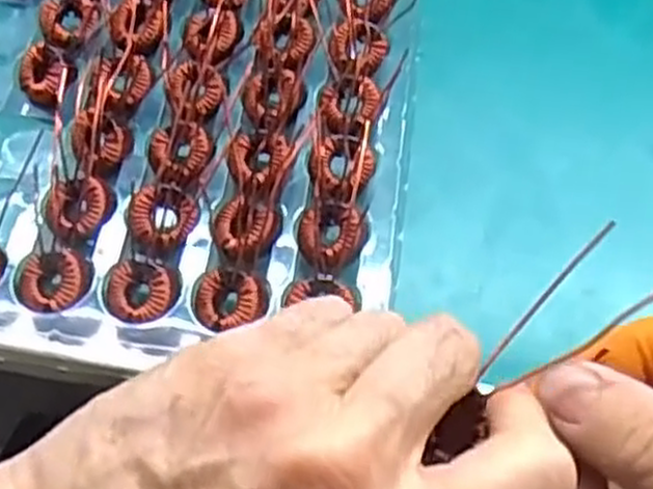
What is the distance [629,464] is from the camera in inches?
7.73

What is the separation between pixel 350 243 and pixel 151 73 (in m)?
0.125

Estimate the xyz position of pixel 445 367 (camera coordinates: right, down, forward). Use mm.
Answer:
(27, 28, 188)

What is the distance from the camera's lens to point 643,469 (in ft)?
0.639

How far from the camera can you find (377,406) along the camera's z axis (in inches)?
6.92

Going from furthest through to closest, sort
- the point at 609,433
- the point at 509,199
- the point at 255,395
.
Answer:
1. the point at 509,199
2. the point at 609,433
3. the point at 255,395

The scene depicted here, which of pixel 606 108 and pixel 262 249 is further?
pixel 606 108

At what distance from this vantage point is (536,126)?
0.382 m

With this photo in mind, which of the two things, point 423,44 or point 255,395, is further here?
point 423,44

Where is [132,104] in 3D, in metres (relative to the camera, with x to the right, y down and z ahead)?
(-0.084, -0.061, 0.360)

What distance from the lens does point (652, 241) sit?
0.347 m

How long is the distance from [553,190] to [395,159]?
0.071m

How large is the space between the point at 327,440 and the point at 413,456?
0.025 metres

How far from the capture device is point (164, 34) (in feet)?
1.252

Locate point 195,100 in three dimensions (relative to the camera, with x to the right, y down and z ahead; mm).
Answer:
(-57, -63, 362)

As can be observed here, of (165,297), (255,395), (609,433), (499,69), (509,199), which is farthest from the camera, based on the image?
(499,69)

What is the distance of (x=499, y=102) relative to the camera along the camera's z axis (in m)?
0.388

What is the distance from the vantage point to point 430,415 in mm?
184

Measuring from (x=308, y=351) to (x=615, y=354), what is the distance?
0.085 meters

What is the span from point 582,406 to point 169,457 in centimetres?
10.2

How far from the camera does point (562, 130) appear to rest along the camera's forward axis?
38.1 centimetres

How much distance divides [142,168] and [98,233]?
35 mm

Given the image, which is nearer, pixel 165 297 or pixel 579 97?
pixel 165 297
